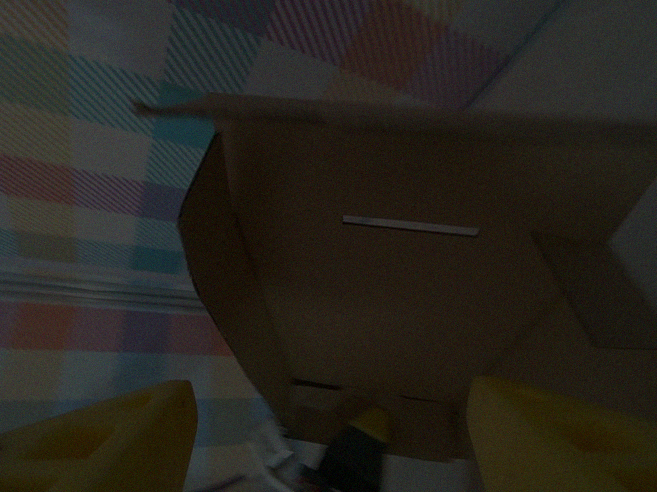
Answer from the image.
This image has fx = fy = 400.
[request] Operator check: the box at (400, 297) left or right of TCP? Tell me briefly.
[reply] From what I can see, right.
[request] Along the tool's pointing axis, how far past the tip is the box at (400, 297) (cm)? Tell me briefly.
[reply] About 12.2 cm, forward only.
